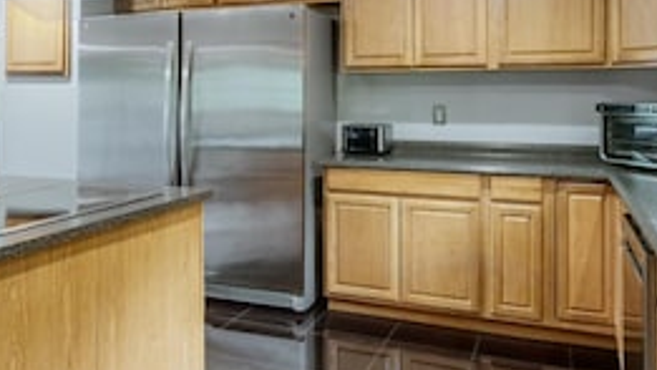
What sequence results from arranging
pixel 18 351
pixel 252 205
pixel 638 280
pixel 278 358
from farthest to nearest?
pixel 252 205 > pixel 278 358 > pixel 638 280 > pixel 18 351

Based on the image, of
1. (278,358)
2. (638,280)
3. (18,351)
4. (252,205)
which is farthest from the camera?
(252,205)

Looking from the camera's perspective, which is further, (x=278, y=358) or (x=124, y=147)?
(x=124, y=147)

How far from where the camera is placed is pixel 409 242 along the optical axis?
3659 millimetres

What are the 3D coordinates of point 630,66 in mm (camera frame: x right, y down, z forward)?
(1584, -643, 3491)

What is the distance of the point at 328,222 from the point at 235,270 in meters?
0.65

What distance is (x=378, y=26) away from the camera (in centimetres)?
386

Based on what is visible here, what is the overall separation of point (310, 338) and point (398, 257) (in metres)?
0.64

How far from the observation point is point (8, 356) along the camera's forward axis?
170cm

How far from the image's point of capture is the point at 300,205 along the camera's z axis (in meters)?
3.78

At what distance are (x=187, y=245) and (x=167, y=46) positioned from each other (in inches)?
71.6

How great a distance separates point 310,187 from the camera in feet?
12.4

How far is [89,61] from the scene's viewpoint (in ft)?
13.2

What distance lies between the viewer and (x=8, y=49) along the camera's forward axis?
4395 millimetres

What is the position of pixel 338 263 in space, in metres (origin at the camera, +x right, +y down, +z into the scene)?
(0.04, 0.42, 3.83)

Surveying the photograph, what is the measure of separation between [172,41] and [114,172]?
92cm

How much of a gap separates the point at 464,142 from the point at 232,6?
5.64 ft

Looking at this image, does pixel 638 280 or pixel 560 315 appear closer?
pixel 638 280

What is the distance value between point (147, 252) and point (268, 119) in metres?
1.66

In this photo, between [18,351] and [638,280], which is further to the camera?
[638,280]

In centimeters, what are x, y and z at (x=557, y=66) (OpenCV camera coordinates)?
(127, -68, 368)

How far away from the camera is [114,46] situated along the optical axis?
3.97 m

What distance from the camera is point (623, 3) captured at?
11.2 ft
